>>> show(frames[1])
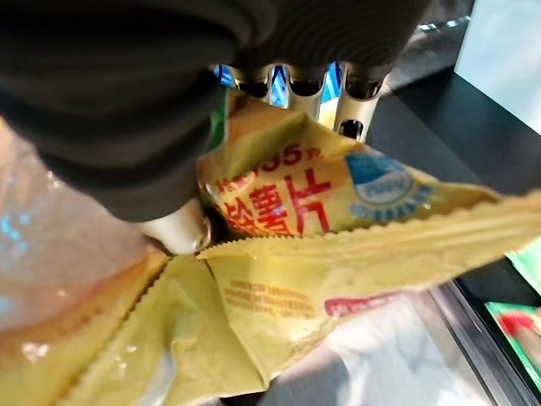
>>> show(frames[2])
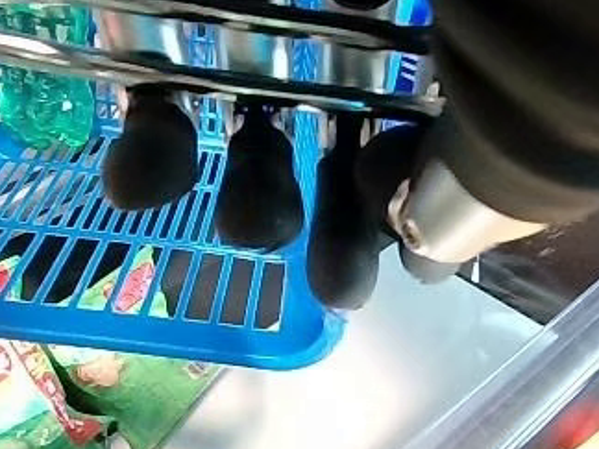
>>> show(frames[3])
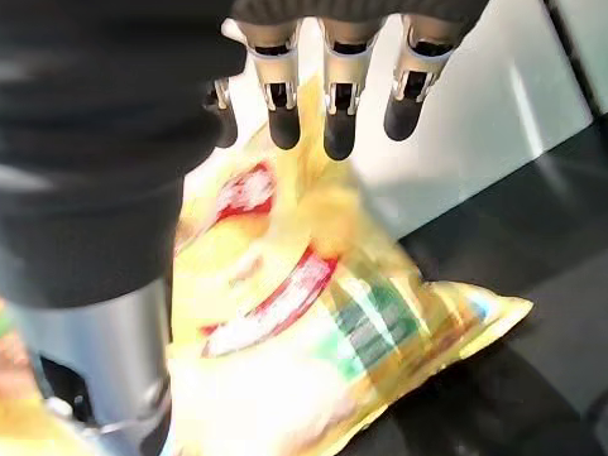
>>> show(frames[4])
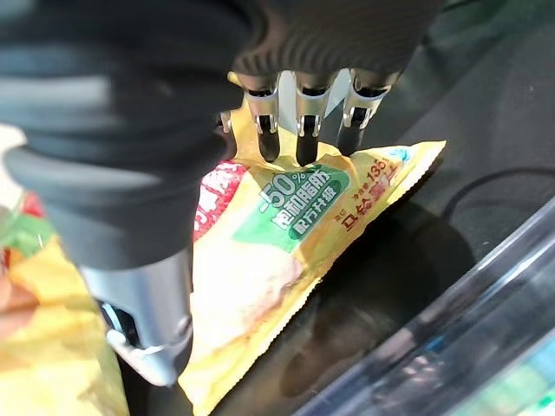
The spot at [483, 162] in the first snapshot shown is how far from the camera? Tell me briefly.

Close to 21.0in.

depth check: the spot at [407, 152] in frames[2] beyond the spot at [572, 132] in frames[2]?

yes

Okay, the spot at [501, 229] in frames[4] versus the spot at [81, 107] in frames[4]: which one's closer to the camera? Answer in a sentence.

The spot at [81, 107] in frames[4] is closer.

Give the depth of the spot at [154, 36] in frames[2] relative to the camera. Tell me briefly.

4.5in.

